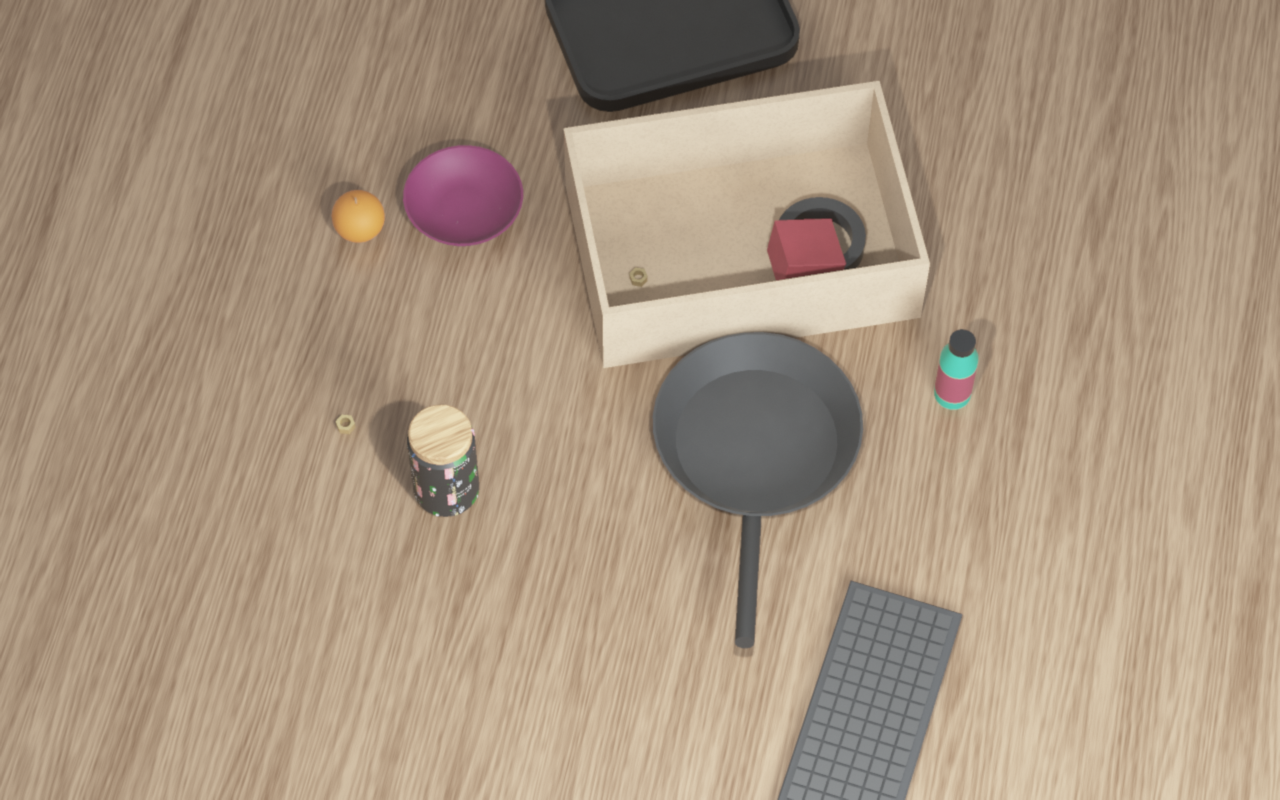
Q: Is point (194, 266) less than 800 centimetres away from where the picture was taken?
A: yes
Q: what is distance of point (1073, 158) to the camera
Spell it out.
A: three hundred fifty-nine centimetres
Q: Depth estimate for the nut located at (637, 281), please. Spell it out.
A: three hundred forty-eight centimetres
Q: How far away does the keyboard located at (872, 698) sit from the point where this was shot? Spell it out.
A: three hundred twenty-two centimetres
Q: What's the camera depth reading for the bottle located at (956, 370)? Spell it out.
A: three hundred thirty-four centimetres
Q: The keyboard located at (872, 698) and the nut located at (637, 281): distance? Spell it out.
A: fifty-nine centimetres
